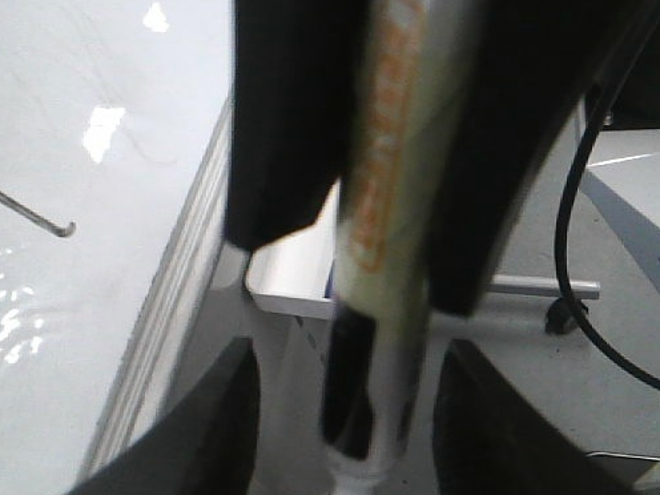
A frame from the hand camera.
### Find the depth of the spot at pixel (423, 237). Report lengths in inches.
I'd estimate 2.8 in.

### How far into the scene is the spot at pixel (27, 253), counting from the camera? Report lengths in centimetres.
It's roughly 23.3 cm from the lens.

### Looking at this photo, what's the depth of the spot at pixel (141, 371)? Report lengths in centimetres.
About 24.1 cm from the camera.

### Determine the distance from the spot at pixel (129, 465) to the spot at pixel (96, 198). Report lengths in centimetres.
19.4 cm or so.

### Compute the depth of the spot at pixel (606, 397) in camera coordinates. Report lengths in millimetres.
The depth is 1077 mm.

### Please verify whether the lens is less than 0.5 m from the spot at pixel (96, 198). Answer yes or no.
yes

